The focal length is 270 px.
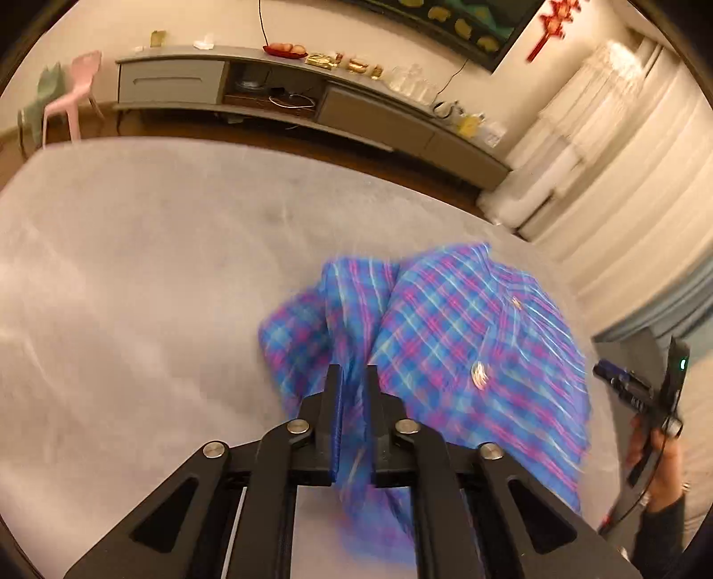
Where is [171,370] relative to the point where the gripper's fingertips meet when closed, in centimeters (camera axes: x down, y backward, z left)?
(1.8, -4.6, 14.2)

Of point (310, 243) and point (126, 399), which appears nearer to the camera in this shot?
point (126, 399)

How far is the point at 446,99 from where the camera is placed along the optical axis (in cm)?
124.6

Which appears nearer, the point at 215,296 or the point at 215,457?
the point at 215,457

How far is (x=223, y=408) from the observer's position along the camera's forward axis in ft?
0.592

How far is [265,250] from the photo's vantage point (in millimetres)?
275

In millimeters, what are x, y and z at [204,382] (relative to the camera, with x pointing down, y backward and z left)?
(61, -184, 115)

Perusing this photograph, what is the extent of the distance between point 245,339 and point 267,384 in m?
0.043

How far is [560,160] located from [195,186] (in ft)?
6.448

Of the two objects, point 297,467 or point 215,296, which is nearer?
point 297,467

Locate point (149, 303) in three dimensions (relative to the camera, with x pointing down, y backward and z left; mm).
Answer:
(-1, -193, 180)

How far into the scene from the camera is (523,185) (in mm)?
1457

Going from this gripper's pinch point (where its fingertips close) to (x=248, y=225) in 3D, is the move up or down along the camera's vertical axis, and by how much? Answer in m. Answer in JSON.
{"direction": "up", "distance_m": 0.123}

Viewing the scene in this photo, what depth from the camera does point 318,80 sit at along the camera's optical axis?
0.979m

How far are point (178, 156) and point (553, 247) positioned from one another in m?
2.112

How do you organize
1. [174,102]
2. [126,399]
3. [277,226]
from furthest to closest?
1. [174,102]
2. [277,226]
3. [126,399]

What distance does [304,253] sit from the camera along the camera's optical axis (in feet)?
0.957

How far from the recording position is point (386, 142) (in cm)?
120.8

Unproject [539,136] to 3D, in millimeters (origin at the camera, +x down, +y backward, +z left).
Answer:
(-1098, -1218, -1222)

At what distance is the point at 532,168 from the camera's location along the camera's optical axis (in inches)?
53.81

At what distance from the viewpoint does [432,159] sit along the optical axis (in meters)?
1.313

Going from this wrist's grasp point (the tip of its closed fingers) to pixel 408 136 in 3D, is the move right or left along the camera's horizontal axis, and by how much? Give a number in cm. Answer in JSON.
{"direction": "right", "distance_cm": 28.6}

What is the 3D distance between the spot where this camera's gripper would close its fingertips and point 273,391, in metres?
0.104

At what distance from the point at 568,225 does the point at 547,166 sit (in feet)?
1.446

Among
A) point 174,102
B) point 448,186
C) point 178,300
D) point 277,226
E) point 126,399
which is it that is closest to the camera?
point 126,399

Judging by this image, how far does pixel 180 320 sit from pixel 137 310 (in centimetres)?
4.4

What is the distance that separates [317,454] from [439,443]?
3.5 centimetres
